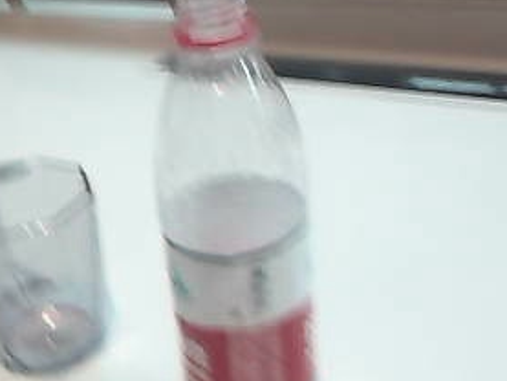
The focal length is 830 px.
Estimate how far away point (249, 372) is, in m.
0.358
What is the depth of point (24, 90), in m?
0.858
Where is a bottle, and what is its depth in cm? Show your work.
Position in the image: (229, 160)
Edges: (164, 229), (304, 221)
Apparent span = sqrt((304 - 164)^2 + (229 - 221)^2) = 140 px
Physical span: about 5.7 cm
Distance from the camera = focal length * physical span / apparent span = 830 * 5.7 / 140 = 33.8 cm
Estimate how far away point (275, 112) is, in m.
0.322
